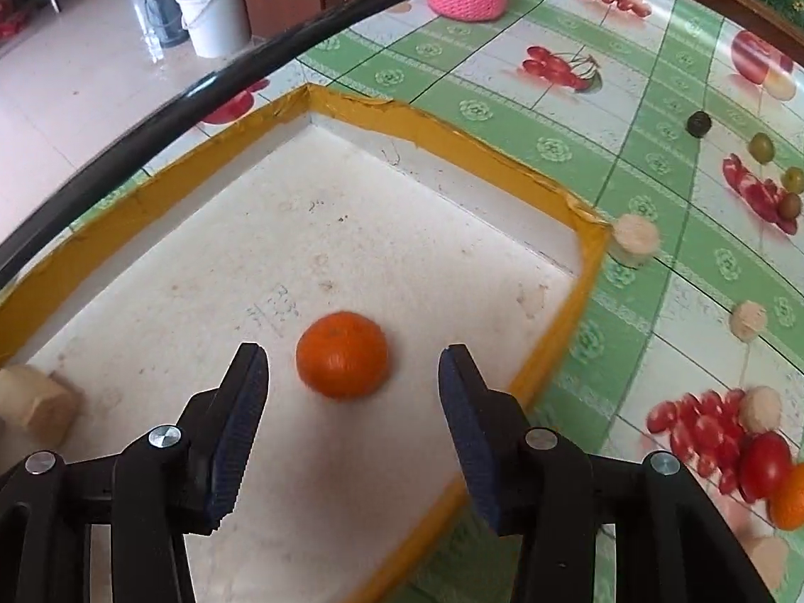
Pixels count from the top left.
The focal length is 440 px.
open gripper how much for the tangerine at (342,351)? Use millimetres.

Around 34 mm, I'd say.

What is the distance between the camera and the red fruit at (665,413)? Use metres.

0.149 m or so.

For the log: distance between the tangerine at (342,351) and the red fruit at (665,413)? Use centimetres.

Estimated: 15.2 cm.

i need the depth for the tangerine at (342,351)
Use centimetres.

15.3 cm, roughly.

